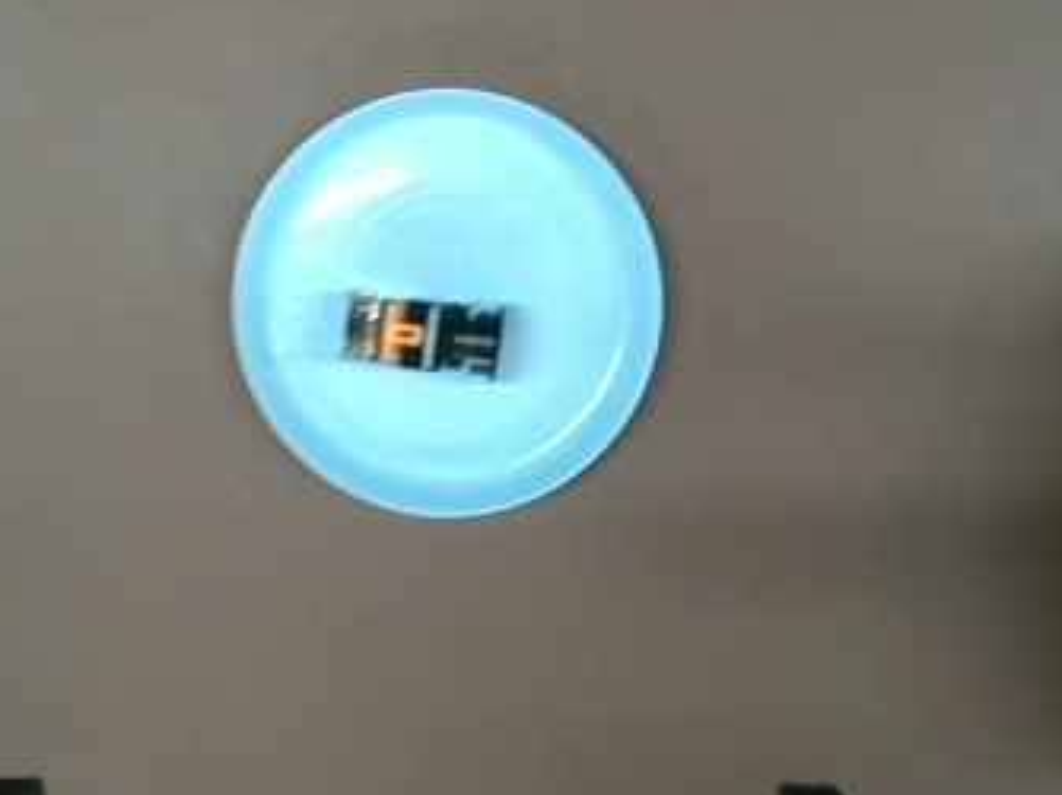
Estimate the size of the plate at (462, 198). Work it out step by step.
True size ≈ 18.7 cm
Opposite edges: (233, 303), (662, 303)
Apparent size = 662 - 233 = 429 px
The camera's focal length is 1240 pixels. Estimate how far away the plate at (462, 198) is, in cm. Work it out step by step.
Depth = focal length * true size / apparent size = 1240 * 18.7 / 429 = 54.1 cm
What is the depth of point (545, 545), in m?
0.563
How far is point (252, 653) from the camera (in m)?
0.574
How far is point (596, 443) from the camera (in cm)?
54.2
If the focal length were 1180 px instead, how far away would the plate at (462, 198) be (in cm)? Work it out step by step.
Depth = focal length * true size / apparent size = 1180 * 18.7 / 429 = 51.4 cm
